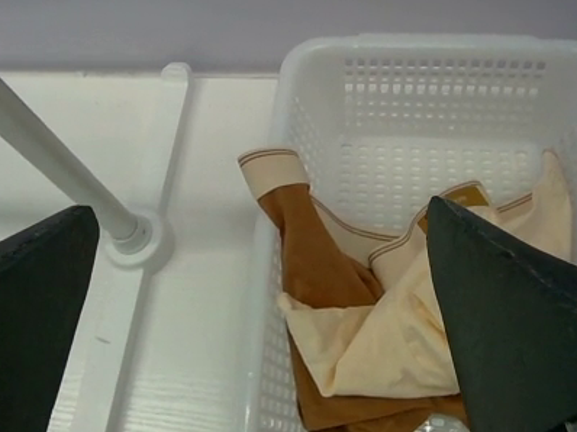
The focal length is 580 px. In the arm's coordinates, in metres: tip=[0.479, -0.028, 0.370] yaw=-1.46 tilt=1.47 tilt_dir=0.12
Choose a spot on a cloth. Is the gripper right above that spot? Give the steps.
Cloth: pixel (361, 429)
Where the gripper would land: (316, 400)
Gap right in the image ≈ 0.028 m
Gap up in the image ≈ -0.016 m
Image right, in the arm's axes = (cos(yaw), sin(yaw)) = (cos(-1.46), sin(-1.46)) = (0.111, -0.994)
Image up, in the arm's axes = (-sin(yaw), cos(yaw)) = (0.994, 0.111)
Move = gap right · image right + gap up · image up = 0.028 · (0.111, -0.994) + (-0.016) · (0.994, 0.111) = (-0.013, -0.030) m
Target = tip + move = (0.479, -0.028) + (-0.013, -0.030) = (0.466, -0.058) m
Distance to move = √((-0.013)² + (-0.030)²) = 0.033 m
Lined up (within 0.02 m)? 0.033 ≥ 0.02, so no
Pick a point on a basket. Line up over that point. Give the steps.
Basket: pixel (395, 118)
Where the gripper would land: (316, 400)
Gap right in the image ≈ 0.081 m
Gap up in the image ≈ 0.236 m
Image right, in the arm's axes = (cos(yaw), sin(yaw)) = (cos(-1.46), sin(-1.46)) = (0.111, -0.994)
Image up, in the arm's axes = (-sin(yaw), cos(yaw)) = (0.994, 0.111)
Move = gap right · image right + gap up · image up = 0.081 · (0.111, -0.994) + 0.236 · (0.994, 0.111) = (0.244, -0.054) m
Target = tip + move = (0.479, -0.028) + (0.244, -0.054) = (0.723, -0.082) m
Distance to move = √(0.244² + (-0.054)²) = 0.250 m
Lined up to begin with (within 0.02 m)? 0.250 ≥ 0.02, so no
